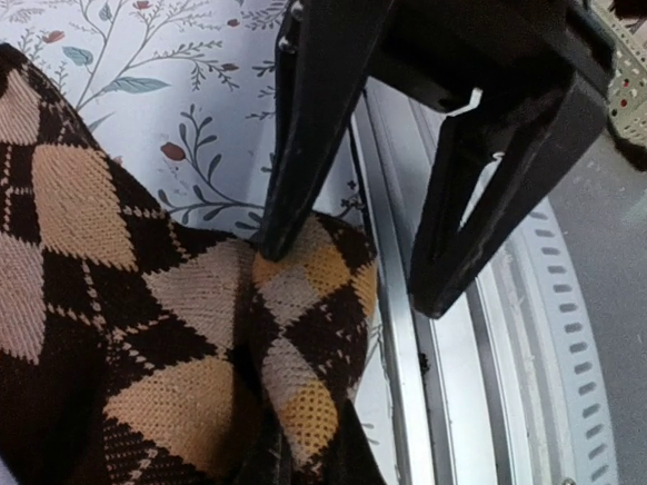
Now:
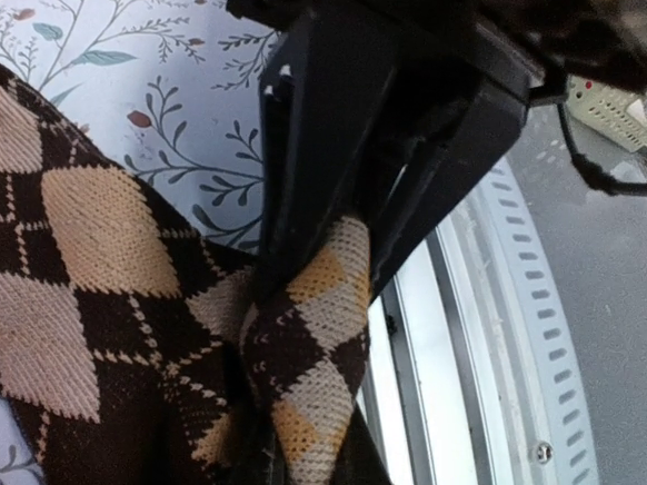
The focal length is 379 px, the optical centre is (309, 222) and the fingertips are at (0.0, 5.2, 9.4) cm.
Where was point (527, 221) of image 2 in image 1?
[562, 252]
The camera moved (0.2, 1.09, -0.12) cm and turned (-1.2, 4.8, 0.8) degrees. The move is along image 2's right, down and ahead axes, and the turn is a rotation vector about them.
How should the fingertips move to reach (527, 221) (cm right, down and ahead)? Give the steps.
In image 1: (562, 252)
Lens distortion: too large to triangulate
Depth ≈ 19.2 cm
Right of the camera ≈ 12.4 cm
Down from the camera ≈ -0.1 cm
Offset = (right, down, depth) − fingertips = (12.4, -0.1, 19.2) − (0.0, 5.2, 9.4) = (12.4, -5.3, 9.8) cm
Between the fingers? no
